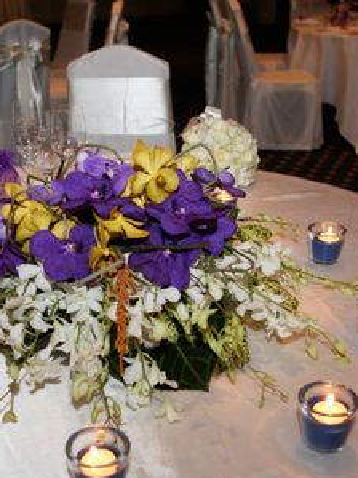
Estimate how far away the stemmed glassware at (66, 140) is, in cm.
180.3
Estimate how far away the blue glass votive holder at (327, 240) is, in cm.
155.4
